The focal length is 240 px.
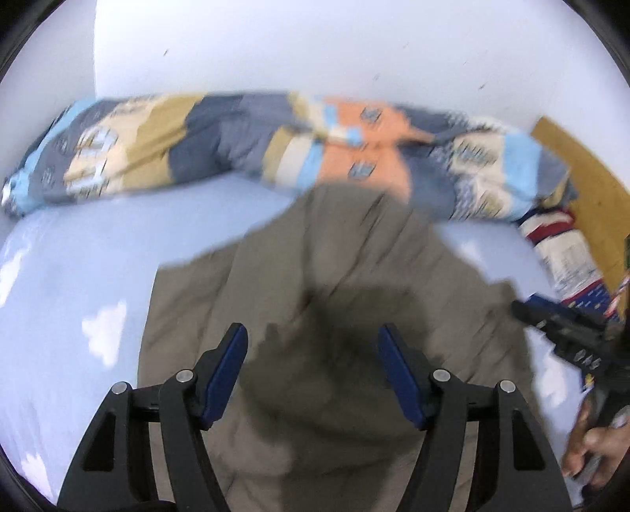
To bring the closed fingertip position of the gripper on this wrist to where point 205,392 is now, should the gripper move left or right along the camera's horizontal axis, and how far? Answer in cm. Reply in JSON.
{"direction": "left", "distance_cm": 3.5}

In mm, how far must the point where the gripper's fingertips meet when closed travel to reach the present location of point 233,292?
87

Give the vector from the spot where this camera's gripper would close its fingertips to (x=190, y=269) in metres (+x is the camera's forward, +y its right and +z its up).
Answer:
(0.071, -0.112, 0.030)

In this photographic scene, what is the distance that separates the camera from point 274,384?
14.8 cm

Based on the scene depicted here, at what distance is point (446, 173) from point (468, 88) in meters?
0.607

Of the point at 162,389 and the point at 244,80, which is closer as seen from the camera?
the point at 162,389

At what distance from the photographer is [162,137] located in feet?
1.046

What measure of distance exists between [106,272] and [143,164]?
0.665 ft

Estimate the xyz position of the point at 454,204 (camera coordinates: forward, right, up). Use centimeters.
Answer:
(41.3, 28.0, 11.9)

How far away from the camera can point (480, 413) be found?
5.7cm

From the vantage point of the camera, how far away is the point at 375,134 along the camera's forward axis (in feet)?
1.378

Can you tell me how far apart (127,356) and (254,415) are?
177mm

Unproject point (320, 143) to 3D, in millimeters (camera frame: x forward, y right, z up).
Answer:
(386, 12, 209)

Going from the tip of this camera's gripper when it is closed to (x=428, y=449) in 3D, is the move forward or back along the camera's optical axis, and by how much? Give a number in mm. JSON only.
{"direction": "back", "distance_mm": 87}

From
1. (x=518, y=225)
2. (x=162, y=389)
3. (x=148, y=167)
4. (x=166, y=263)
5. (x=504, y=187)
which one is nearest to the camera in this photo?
(x=162, y=389)

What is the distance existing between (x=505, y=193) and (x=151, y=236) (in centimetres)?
71.3

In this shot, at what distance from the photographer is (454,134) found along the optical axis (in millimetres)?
452

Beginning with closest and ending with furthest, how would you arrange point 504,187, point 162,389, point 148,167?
point 162,389, point 148,167, point 504,187

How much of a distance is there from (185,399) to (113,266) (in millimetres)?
321

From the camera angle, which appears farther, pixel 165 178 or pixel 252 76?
pixel 252 76

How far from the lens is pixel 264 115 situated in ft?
1.164

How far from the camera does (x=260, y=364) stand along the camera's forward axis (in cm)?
15.5

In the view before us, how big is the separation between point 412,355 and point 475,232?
19.81 inches

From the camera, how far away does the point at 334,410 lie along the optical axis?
0.469ft

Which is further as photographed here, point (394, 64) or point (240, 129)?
point (394, 64)

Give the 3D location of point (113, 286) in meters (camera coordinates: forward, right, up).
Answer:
(0.243, -0.268, -0.031)

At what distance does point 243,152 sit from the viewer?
1.210 ft
